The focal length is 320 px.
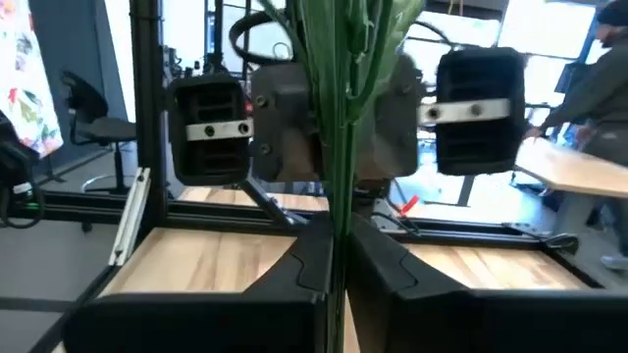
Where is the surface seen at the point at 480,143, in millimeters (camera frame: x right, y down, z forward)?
(86, -15, 162)

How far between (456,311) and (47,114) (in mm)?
2947

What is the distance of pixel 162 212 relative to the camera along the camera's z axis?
0.54 metres

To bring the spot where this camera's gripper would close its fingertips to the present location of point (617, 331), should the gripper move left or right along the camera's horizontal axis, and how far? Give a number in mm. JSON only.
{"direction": "right", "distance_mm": 24}

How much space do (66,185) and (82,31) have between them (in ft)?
4.64

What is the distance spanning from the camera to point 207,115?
179 mm

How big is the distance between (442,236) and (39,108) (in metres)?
2.71

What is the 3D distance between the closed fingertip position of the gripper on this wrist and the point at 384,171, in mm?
48

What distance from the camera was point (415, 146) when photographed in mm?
145

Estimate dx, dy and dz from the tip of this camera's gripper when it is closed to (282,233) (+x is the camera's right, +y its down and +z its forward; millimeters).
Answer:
(-62, 86, 450)

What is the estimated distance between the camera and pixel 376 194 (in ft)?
1.88

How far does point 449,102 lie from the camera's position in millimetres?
160

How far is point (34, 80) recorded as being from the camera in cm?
213.6

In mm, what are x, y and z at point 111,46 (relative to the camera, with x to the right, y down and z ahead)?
(-1948, -1240, 3074)

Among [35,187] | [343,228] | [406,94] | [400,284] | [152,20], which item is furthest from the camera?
[35,187]

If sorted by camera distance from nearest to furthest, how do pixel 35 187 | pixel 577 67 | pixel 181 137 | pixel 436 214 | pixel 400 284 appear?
pixel 400 284
pixel 181 137
pixel 35 187
pixel 436 214
pixel 577 67

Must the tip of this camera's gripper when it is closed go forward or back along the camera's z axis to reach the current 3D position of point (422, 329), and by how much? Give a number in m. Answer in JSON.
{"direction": "back", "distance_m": 0.059}

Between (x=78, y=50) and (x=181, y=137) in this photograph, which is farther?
(x=78, y=50)

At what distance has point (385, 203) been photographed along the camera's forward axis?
61.2 cm

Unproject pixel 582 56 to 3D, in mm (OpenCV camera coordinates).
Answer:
(3389, -1470, 3944)

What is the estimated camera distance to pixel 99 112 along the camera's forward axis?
1.80 meters

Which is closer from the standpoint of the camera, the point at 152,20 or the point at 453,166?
the point at 453,166

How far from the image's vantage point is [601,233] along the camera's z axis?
2724 mm

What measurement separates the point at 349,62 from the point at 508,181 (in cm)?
432.0

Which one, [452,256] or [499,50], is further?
[452,256]

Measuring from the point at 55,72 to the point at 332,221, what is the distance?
3.27 meters

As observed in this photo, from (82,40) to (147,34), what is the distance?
3083mm
